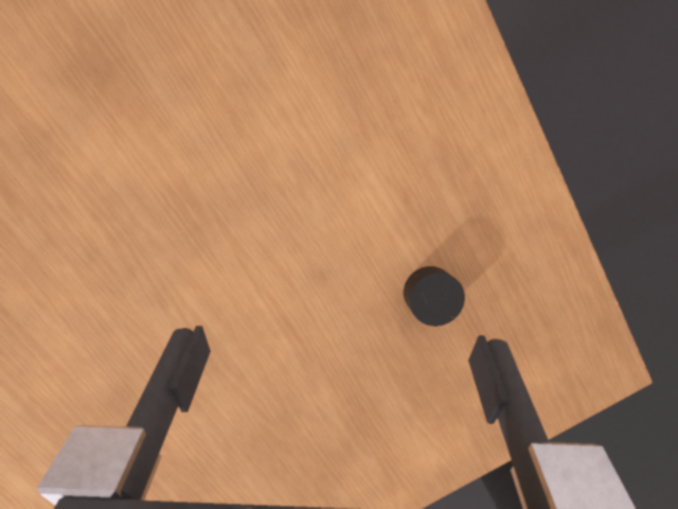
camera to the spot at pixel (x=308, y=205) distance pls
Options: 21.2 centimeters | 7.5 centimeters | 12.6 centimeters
21.2 centimeters
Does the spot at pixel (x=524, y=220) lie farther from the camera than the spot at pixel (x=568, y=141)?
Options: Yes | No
No
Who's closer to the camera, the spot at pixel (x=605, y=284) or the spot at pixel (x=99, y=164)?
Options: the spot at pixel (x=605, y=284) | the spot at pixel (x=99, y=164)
the spot at pixel (x=99, y=164)
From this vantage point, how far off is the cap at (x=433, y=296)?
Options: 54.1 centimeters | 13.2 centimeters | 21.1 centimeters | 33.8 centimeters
21.1 centimeters
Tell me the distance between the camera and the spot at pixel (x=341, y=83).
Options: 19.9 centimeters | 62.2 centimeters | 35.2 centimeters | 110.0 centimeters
19.9 centimeters
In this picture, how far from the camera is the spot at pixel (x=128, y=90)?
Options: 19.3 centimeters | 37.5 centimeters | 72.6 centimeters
19.3 centimeters
